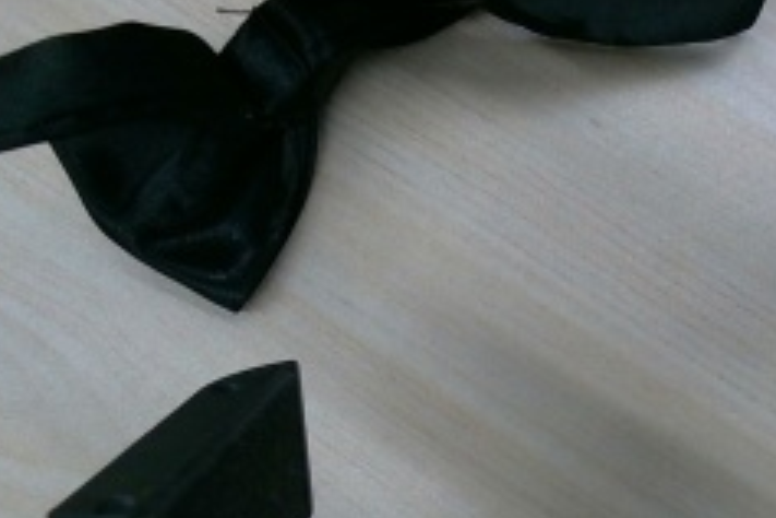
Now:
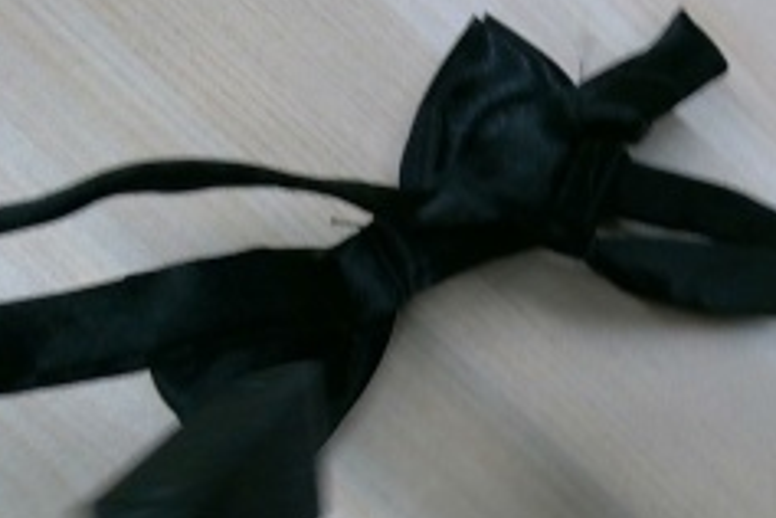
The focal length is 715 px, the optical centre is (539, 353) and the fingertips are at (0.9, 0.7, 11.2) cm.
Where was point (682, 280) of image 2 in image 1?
[600, 16]
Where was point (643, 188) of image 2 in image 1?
out of view
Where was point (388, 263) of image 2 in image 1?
[282, 42]
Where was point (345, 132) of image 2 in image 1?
out of view
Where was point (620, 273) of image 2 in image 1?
[530, 18]
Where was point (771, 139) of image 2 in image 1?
out of view
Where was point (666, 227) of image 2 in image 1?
out of view
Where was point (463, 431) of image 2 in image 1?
[412, 222]
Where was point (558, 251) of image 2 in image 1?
[469, 15]
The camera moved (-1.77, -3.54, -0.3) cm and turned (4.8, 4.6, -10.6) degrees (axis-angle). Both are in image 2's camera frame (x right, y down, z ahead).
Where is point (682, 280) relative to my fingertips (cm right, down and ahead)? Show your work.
In image 1: (600, 16)
Lens distortion: small
With the camera's turn undone = (600, 16) rotated by (-4.8, -4.6, 10.6) degrees = (595, 99)
Disparity in y = 99 - 280 = -181 px
Pixels from centre = 99 - 353 = -254 px
Depth = (focal length * move down - pixels from centre * move ahead) / disparity = (715 * (-3.54) - (-254) * (-0.3)) / (-181) = (-2531.1 - 76.2) / (-181) = -2607.3 / (-181) = 14.4 cm
Right of the camera = (x - centre x) * depth / focal length = (682 - 539) * 14.4 / 715 = 2.9 cm
Down from the camera = (y - centre y) * depth / focal length = (280 - 353) * 14.4 / 715 = -1.5 cm
Offset = (right, down, depth) - fingertips = (2.9, -1.5, 14.4) - (0.9, 0.7, 11.2) = (2.0, -2.2, 3.2) cm
Would closing now pinch that exact spot? no
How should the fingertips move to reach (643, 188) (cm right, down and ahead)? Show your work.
In image 1: out of view, so can't triangulate
Estimated depth: about 14.7 cm
Right of the camera = (x - centre x) * depth / focal length = (643 - 539) * 14.7 / 715 = 2.1 cm
Down from the camera = (y - centre y) * depth / focal length = (188 - 353) * 14.7 / 715 = -3.4 cm
Offset = (right, down, depth) - fingertips = (2.1, -3.4, 14.7) - (0.9, 0.7, 11.2) = (1.2, -4.1, 3.5) cm
Would closing now pinch that exact spot? no
